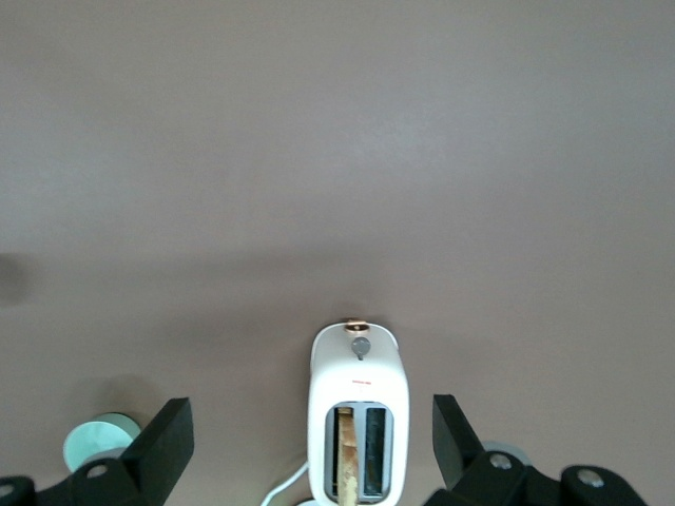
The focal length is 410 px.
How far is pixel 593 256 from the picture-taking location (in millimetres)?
642

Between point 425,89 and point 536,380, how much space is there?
50.6cm

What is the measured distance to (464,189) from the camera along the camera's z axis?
0.626 metres

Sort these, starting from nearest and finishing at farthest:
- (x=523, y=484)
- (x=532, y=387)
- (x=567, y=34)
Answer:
(x=523, y=484)
(x=567, y=34)
(x=532, y=387)

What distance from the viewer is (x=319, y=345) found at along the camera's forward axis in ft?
2.031

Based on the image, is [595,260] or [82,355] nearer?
[595,260]

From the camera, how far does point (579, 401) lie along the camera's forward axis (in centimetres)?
68.8

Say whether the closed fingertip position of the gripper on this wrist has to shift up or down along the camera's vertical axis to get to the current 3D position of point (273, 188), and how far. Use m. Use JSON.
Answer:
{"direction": "up", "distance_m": 0.162}

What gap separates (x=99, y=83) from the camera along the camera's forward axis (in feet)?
1.983

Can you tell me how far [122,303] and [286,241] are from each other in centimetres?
29.1

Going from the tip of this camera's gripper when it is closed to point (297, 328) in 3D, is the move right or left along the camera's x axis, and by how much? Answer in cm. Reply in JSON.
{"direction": "left", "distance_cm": 5.8}

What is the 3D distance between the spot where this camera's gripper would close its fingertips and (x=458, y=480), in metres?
0.067

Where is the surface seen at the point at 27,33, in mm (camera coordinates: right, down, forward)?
(-456, -324, 593)

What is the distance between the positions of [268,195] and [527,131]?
0.404 metres

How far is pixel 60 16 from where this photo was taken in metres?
0.588

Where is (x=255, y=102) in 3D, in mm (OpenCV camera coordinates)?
(-126, -227, 607)

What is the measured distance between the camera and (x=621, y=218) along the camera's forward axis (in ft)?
2.068

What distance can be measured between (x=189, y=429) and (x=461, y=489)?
0.103m

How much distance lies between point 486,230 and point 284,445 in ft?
1.642

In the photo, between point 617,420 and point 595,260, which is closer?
point 595,260

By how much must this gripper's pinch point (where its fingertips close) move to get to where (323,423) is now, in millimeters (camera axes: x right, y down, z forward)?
(-11, 157, 359)

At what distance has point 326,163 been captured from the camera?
62.2 cm

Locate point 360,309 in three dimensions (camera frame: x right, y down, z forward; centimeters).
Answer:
(3.2, 8.9, 66.3)

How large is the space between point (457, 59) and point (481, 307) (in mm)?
381

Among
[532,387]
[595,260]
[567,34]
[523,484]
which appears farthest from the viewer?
[532,387]

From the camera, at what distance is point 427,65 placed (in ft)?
1.949

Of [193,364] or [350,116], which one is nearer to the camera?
[350,116]
